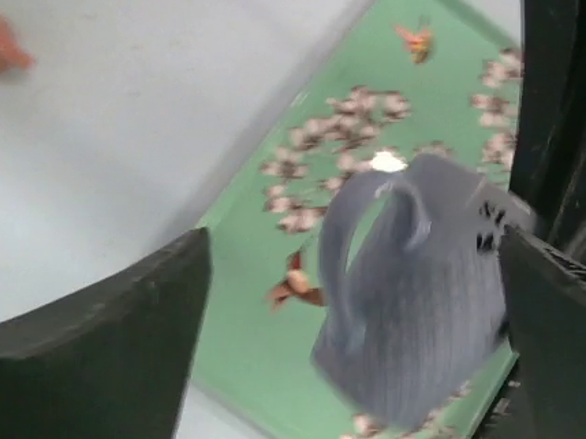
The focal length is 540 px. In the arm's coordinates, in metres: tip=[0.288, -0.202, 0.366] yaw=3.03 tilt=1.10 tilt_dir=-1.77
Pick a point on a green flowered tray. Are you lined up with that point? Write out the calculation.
Green flowered tray: pixel (421, 77)
Where the gripper would land if lowered straight down: (297, 275)
Error right in the picture ≈ 0.124 m
Error up in the picture ≈ 0.199 m
Picture right, in the arm's axes = (cos(yaw), sin(yaw)) = (cos(3.03), sin(3.03)) = (-0.994, 0.111)
Picture up, in the arm's axes = (-sin(yaw), cos(yaw)) = (-0.111, -0.994)
Move = error right × picture right + error up × picture up = 0.124 × (-0.994, 0.111) + 0.199 × (-0.111, -0.994) = (-0.145, -0.184) m
Target = tip + move = (0.288, -0.202) + (-0.145, -0.184) = (0.143, -0.386) m
Length of the move = √((-0.145)² + (-0.184)²) = 0.234 m
Lined up (within 0.02 m)? 0.234 ≥ 0.02, so no
